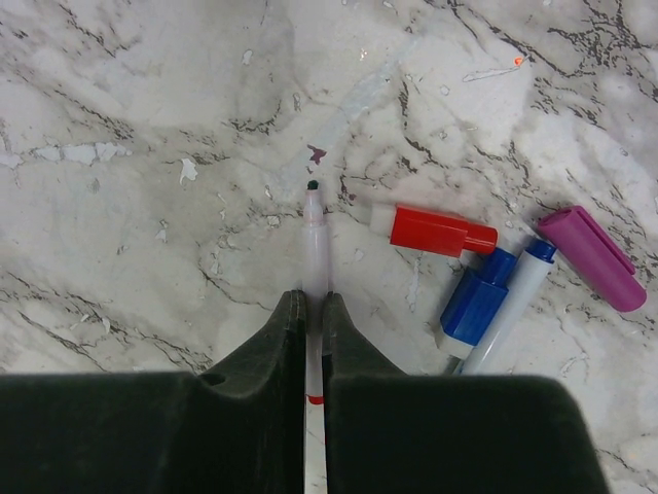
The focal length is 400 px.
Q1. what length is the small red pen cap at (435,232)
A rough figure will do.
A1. approx. 0.03 metres

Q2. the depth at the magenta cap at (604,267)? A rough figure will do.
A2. approx. 0.13 metres

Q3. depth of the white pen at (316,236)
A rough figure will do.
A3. approx. 0.14 metres

